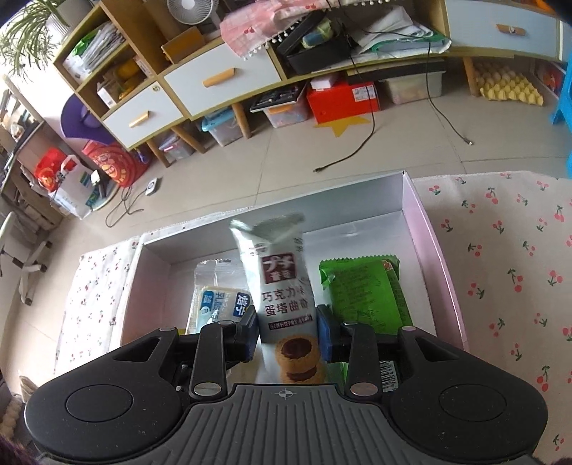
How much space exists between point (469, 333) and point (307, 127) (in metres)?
0.864

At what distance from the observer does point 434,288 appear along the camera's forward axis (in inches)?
5.91

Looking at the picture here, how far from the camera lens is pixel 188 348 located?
0.268ft

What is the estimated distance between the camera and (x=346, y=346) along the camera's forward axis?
0.285 ft

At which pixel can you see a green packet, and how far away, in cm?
(360, 297), 14.2 cm

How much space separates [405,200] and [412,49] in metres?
0.673

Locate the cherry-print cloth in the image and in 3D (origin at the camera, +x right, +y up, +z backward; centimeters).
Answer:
[501,268], at (16.0, -1.6, -15.2)

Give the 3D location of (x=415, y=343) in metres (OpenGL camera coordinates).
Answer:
(0.041, -0.031, -0.074)

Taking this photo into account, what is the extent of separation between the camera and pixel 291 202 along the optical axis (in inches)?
7.93

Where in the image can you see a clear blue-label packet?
[218,297]

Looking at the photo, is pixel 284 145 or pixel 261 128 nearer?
pixel 284 145

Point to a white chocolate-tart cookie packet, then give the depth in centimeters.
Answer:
(282, 287), 12.3 centimeters

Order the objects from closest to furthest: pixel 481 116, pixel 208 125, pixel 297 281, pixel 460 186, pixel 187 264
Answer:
pixel 297 281 → pixel 460 186 → pixel 187 264 → pixel 481 116 → pixel 208 125

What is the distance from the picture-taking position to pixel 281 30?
566 mm

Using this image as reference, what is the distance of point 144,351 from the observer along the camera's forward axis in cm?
7.3

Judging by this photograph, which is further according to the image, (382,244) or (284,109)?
(284,109)

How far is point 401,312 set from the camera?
13.2 cm

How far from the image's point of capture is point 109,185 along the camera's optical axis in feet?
4.301

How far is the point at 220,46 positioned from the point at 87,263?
2.249 ft

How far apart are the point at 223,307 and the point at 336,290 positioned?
0.066m

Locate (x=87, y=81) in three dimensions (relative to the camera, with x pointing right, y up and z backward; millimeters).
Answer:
(-775, 641, -664)
